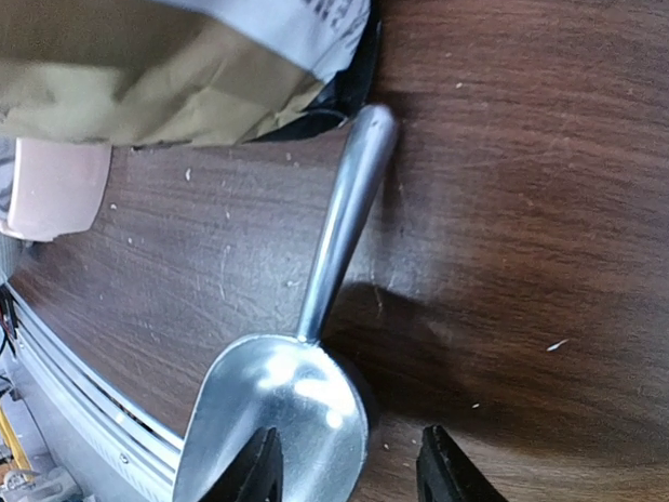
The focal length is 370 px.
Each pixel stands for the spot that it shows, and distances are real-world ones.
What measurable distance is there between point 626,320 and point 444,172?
67 mm

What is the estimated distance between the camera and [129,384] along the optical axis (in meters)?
0.209

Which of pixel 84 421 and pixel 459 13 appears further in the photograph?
pixel 84 421

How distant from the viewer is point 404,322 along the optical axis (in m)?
0.109

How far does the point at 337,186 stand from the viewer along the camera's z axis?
9.0cm

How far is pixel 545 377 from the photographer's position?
0.298 feet

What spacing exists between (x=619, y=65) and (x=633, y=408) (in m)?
0.098

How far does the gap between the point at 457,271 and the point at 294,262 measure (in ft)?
0.176

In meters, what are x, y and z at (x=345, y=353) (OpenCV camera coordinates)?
(0.004, 0.035, 0.121)

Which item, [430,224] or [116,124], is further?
[430,224]

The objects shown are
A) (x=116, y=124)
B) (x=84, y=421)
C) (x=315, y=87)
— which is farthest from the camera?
(x=84, y=421)

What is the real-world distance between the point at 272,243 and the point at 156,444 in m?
0.193

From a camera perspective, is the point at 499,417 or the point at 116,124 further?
the point at 499,417

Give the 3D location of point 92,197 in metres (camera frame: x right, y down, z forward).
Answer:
(-0.137, -0.030, 0.175)

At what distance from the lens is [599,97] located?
7.1 cm

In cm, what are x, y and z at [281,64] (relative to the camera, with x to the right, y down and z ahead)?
(-1.2, -4.0, 7.1)

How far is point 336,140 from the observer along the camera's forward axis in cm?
10.7

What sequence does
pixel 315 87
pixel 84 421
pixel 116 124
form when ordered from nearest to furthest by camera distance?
pixel 116 124, pixel 315 87, pixel 84 421

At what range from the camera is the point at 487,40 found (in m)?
0.081

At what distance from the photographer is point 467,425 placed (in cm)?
10.5

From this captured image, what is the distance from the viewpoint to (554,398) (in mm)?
90

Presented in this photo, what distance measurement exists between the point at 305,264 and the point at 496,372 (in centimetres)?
7.0

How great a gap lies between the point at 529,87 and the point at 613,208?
38 mm
